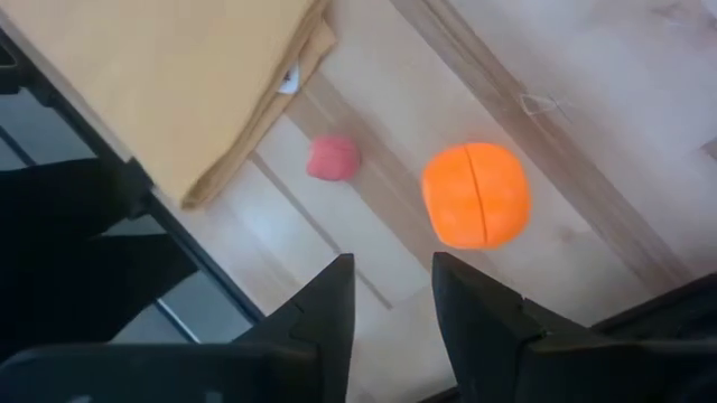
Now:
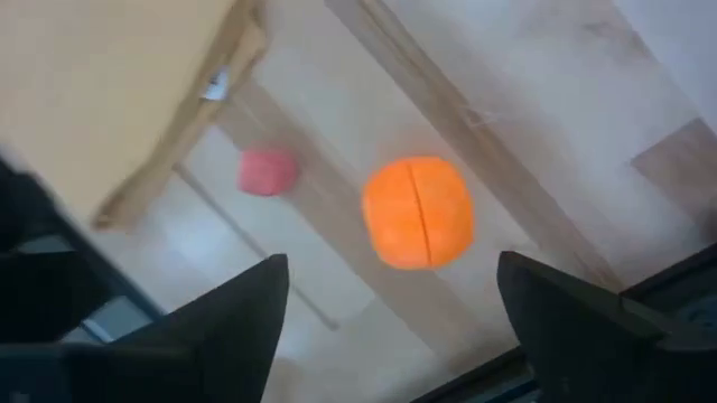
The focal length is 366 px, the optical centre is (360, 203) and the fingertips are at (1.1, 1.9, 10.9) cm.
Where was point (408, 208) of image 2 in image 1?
[466, 191]
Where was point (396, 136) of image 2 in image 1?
[454, 124]
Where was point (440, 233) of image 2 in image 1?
[497, 215]
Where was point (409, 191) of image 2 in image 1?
[467, 175]
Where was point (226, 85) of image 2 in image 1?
[298, 80]
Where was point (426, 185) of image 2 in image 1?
[483, 169]
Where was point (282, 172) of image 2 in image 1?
[347, 159]
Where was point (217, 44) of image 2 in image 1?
[293, 43]
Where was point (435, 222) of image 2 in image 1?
[491, 204]
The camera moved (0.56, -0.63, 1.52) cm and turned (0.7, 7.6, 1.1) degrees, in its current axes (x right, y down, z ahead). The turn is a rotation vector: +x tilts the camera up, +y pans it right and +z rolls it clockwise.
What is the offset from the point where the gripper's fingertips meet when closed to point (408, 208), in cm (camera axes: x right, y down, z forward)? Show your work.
Match in image 1: (466, 191)
Lens distortion: small
Without the rotation = (466, 191) rotated by (-0.7, -7.6, -1.1) degrees = (415, 194)
Disparity in y = 194 - 208 = -14 px
Pixels from centre = 194 - 203 = -9 px
Depth = (focal length * move down - pixels from centre * move ahead) / disparity = (366 * (-0.63) - (-9) * 1.52) / (-14) = (-230.58 - (-13.68)) / (-14) = -216.9 / (-14) = 15.5 cm
Right of the camera = (x - centre x) * depth / focal length = (408 - 360) * 15.5 / 366 = 2.0 cm
Down from the camera = (y - centre y) * depth / focal length = (208 - 203) * 15.5 / 366 = 0.2 cm
From the fingertips = (right, down, depth) - fingertips = (2.0, 0.2, 15.5) - (1.1, 1.9, 10.9) = (0.9, -1.7, 4.6) cm
Between the fingers? no
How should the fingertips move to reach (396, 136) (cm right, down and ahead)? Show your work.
Match in image 1: (454, 124)
Lens distortion: small
Without the rotation = (454, 124) rotated by (-0.7, -7.6, -1.1) degrees = (402, 129)
Disparity in y = 129 - 136 = -7 px, too small to triangulate
Depth by eye ≈ 18.8 cm
Right of the camera = (x - centre x) * depth / focal length = (396 - 360) * 18.8 / 366 = 1.8 cm
Down from the camera = (y - centre y) * depth / focal length = (136 - 203) * 18.8 / 366 = -3.4 cm
From the fingertips = (right, down, depth) - fingertips = (1.8, -3.4, 18.8) - (1.1, 1.9, 10.9) = (0.7, -5.3, 7.9) cm
Between the fingers? no
